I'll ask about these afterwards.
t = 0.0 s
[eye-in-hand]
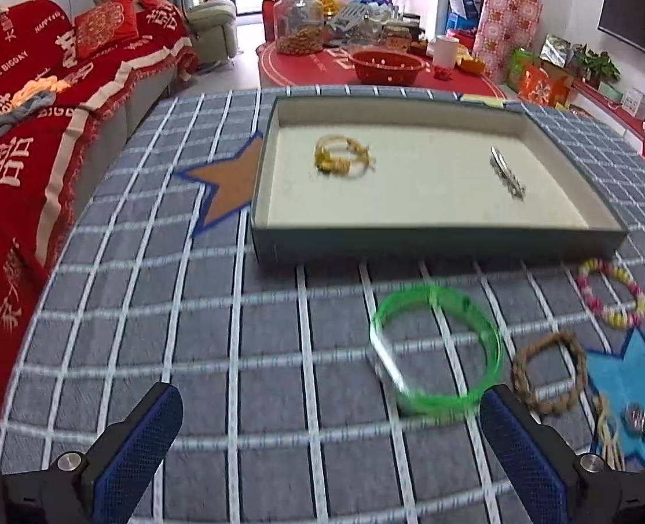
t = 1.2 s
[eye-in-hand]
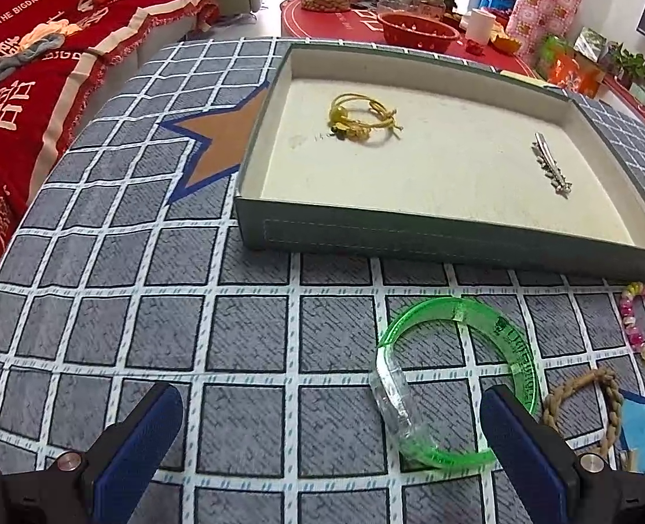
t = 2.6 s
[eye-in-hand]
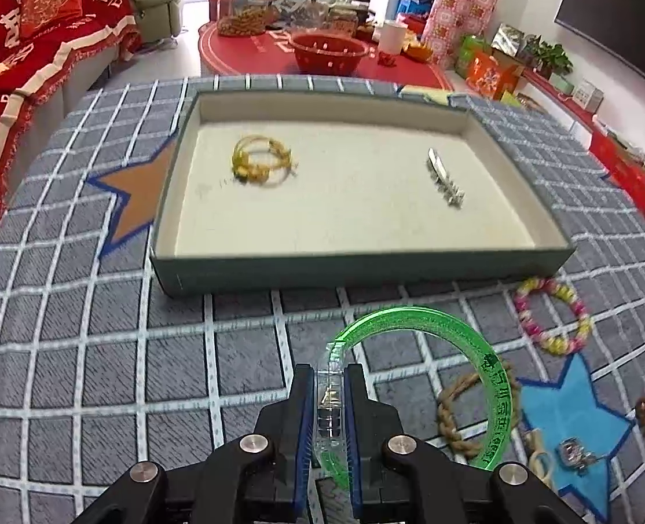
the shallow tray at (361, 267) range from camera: 0.20 m
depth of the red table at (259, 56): 0.80 m
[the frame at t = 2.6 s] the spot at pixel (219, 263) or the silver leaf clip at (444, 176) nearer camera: The spot at pixel (219, 263)
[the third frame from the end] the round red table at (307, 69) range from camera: 0.89 m
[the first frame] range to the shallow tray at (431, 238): 0.21 m
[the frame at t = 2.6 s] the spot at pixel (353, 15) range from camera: 0.93 m
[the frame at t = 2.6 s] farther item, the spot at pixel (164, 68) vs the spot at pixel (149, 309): The spot at pixel (164, 68)
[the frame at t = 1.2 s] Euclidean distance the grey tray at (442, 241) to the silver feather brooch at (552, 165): 0.16 m
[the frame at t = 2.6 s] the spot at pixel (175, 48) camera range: 2.02 m
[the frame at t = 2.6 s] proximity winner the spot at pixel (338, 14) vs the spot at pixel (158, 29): The spot at pixel (338, 14)
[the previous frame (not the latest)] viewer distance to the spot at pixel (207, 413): 0.13 m
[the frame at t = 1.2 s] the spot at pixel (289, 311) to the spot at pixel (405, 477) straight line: 0.09 m
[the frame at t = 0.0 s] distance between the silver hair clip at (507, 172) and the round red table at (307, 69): 0.78 m
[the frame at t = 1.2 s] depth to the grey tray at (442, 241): 0.16 m
